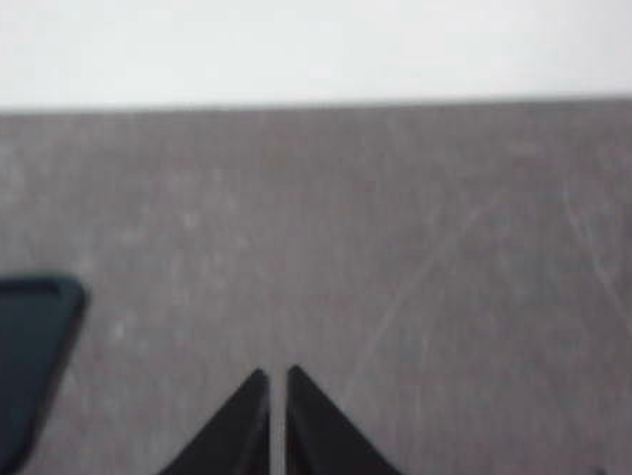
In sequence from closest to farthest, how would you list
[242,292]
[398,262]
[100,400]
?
[100,400]
[242,292]
[398,262]

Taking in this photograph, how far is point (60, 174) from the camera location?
530mm

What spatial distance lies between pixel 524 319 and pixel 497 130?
0.323 m

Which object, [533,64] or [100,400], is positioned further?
[533,64]

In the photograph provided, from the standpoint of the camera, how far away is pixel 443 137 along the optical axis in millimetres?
629

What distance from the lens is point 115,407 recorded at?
0.299 m

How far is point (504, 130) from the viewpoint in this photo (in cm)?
64.8

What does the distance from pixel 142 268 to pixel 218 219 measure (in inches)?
3.10

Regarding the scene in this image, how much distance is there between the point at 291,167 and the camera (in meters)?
0.556

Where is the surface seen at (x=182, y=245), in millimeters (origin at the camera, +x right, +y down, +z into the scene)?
(-91, 5, 433)

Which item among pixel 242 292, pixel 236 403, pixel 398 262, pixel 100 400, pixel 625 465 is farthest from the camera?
pixel 398 262

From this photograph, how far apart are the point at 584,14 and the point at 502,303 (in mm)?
449

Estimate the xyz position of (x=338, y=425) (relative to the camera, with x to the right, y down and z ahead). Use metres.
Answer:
(0.003, 0.028, 0.097)

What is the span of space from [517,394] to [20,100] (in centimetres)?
59.6

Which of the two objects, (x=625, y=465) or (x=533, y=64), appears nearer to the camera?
(x=625, y=465)

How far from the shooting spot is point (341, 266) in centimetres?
41.6

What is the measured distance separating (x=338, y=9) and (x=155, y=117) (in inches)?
8.74

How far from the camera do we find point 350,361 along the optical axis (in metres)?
0.333

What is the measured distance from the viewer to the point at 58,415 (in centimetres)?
29.3

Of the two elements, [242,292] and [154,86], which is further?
[154,86]

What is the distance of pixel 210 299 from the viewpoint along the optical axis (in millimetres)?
378

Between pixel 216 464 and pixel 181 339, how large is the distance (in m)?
0.268

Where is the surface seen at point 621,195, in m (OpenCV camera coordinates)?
(0.237, -0.033, 0.518)
